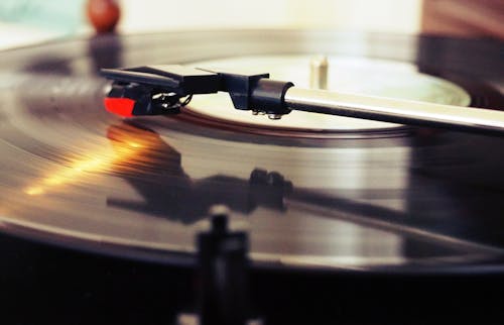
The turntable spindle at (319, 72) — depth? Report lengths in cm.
43.7 centimetres
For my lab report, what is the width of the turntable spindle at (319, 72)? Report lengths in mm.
6 millimetres
